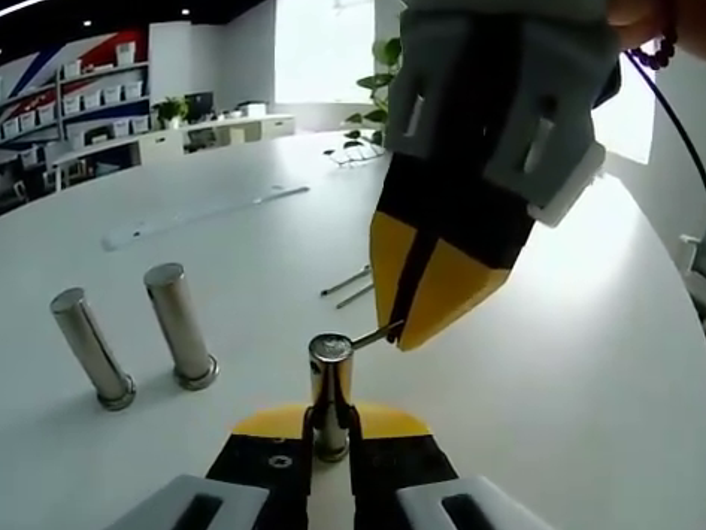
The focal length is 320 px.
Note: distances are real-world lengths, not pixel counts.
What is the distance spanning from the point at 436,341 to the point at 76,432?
8.51 inches

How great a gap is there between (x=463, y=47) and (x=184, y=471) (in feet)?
0.643

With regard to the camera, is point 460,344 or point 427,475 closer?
point 427,475

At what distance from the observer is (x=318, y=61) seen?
3160mm

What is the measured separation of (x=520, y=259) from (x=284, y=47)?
4411 mm

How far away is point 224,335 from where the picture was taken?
181 millimetres

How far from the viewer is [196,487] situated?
1.97 inches

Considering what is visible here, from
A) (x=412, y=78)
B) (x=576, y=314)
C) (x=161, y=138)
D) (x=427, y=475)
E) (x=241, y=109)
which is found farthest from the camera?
(x=241, y=109)

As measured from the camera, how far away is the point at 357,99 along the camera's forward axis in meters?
2.997

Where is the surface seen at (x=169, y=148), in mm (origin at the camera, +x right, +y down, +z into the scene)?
(-1591, -1037, 2300)

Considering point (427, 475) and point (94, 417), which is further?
point (94, 417)

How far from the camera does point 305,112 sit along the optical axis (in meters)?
3.594

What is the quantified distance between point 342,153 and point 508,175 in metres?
0.695

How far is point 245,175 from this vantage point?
1.768 feet

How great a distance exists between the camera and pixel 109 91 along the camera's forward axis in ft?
10.298

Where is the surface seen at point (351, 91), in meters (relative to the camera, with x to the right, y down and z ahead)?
(0.018, -1.839, 3.006)

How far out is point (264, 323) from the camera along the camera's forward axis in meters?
0.194

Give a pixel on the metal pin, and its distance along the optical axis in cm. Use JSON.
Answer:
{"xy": [330, 384], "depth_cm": 9.3}
